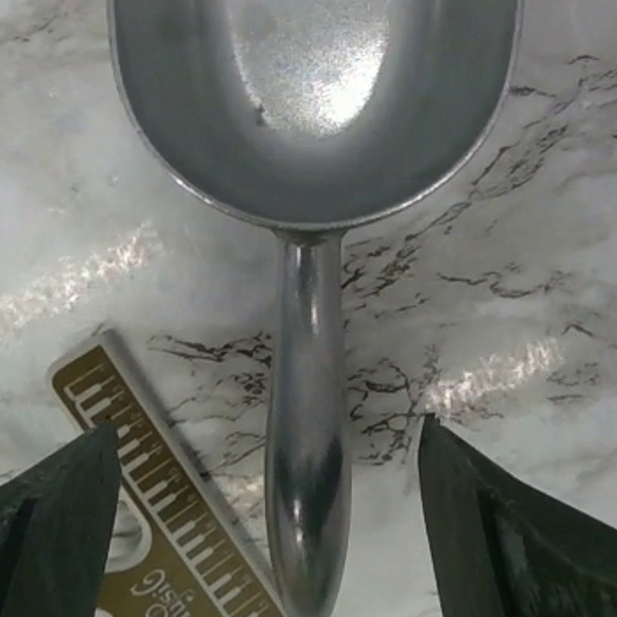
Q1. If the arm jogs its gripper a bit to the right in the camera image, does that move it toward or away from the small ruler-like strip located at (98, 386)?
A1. away from

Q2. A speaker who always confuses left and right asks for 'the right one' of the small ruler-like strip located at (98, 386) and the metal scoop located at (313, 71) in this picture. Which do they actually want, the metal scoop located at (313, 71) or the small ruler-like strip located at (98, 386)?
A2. the small ruler-like strip

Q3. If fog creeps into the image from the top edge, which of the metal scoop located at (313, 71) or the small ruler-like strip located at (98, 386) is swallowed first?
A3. the metal scoop

